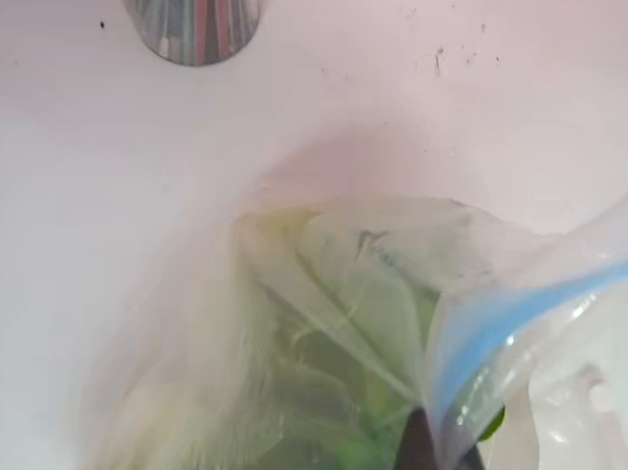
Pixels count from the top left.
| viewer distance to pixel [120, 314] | 37 cm. |
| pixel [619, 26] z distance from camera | 41 cm. |
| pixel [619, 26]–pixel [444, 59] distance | 16 cm. |
